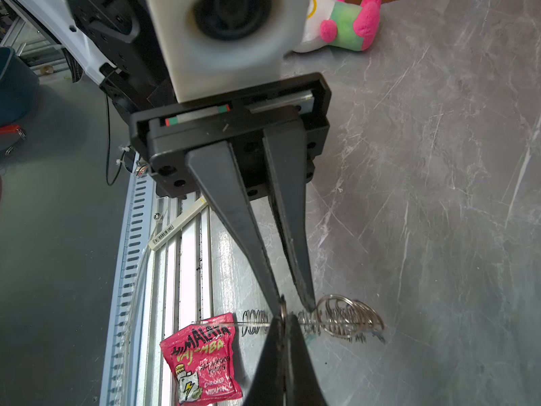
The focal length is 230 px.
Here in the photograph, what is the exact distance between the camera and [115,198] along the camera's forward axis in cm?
38.6

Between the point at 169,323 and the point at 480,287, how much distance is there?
14.64 inches

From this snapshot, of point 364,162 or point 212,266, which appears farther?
point 364,162

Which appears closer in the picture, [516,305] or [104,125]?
[516,305]

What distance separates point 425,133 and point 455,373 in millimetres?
293

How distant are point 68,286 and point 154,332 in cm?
15.2

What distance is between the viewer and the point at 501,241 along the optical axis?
0.260m

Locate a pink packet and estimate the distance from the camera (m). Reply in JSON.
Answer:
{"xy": [200, 362], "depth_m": 0.257}

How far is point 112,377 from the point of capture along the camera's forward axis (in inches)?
11.11

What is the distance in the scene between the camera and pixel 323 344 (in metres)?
0.254

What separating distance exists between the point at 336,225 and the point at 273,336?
242mm

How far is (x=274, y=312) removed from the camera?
10.1 centimetres

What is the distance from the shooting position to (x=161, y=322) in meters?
0.296

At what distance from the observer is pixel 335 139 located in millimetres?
361

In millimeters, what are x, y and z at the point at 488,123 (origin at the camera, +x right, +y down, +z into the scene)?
(336, -114, 326)

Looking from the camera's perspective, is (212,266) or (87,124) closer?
(212,266)

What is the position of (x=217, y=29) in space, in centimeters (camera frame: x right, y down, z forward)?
(-1.3, -4.0, 5.6)

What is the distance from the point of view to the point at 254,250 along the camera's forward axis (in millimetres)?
98
